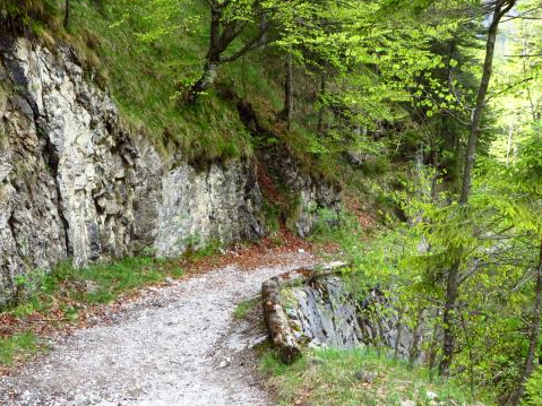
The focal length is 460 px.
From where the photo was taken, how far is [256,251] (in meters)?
17.4

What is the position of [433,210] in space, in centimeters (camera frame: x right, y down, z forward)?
(200, 10, 583)

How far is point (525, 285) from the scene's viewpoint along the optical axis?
8.25m

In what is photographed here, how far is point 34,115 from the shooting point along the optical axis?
9419 millimetres

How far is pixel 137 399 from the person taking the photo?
237 inches

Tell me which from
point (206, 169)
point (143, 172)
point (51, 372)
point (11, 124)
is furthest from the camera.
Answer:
point (206, 169)

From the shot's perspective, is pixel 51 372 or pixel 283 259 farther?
pixel 283 259

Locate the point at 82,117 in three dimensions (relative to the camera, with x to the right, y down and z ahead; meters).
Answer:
(-4.65, -2.11, 10.92)

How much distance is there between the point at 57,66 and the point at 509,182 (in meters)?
9.53

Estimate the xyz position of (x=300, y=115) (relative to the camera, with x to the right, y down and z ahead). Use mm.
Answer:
(1458, -4462, 23725)

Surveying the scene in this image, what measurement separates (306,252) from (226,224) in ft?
12.2

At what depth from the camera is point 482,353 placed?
8743 mm

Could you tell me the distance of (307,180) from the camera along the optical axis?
21212mm

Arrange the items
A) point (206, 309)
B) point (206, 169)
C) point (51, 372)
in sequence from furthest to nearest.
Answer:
point (206, 169)
point (206, 309)
point (51, 372)

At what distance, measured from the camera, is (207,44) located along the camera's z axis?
19.3 m

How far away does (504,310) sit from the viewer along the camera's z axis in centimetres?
804

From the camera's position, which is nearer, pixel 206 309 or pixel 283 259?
pixel 206 309

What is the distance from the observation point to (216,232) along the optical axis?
16.3 metres

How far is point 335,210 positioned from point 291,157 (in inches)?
148

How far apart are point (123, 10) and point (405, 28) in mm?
11202

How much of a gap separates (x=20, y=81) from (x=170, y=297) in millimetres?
5899

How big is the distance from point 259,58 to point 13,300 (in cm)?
1791

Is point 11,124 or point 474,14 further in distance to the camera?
point 11,124
